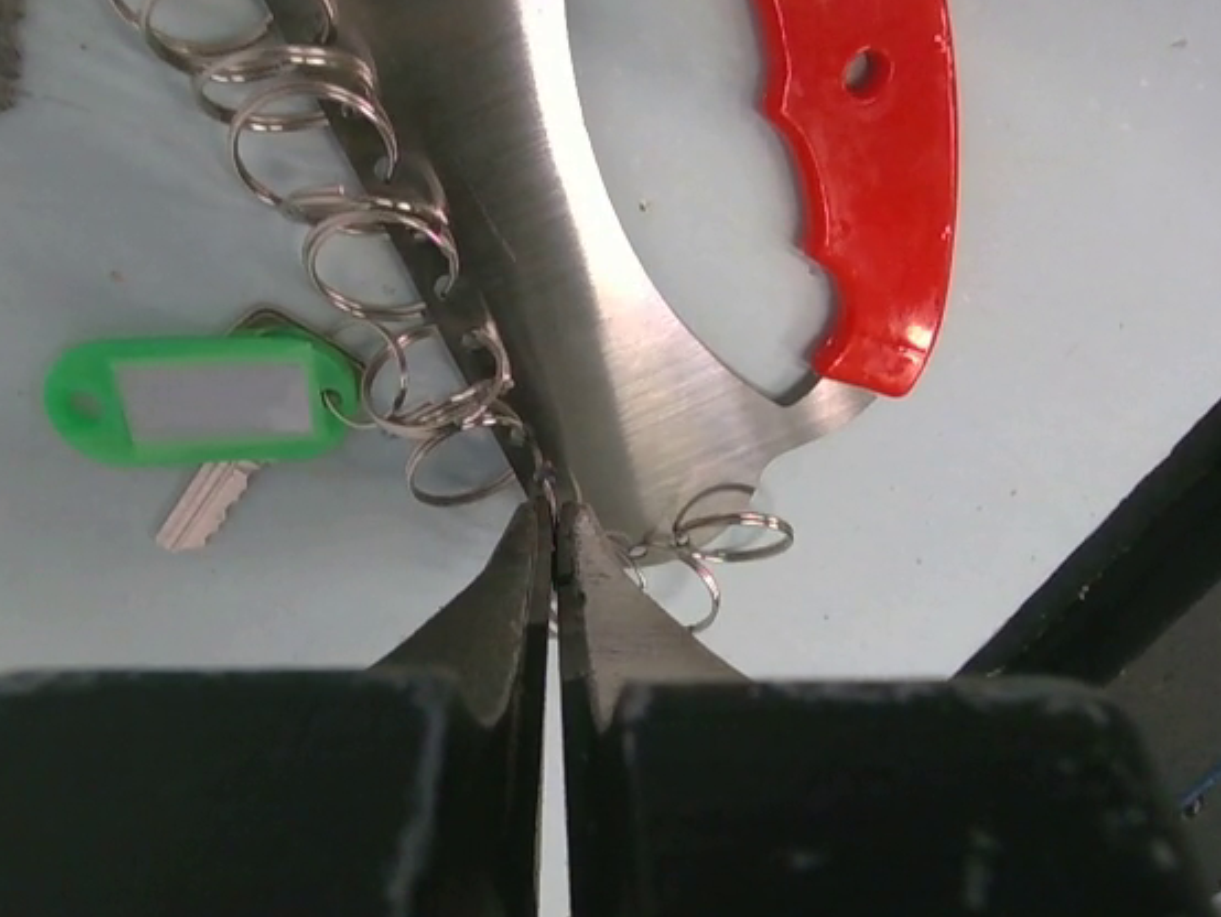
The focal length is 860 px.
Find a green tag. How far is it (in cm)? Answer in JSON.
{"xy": [150, 402], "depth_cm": 14.1}
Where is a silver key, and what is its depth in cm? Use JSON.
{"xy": [219, 481], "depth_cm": 15.1}
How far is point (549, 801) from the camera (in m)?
0.077
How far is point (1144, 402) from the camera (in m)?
0.177
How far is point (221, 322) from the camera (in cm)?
13.7
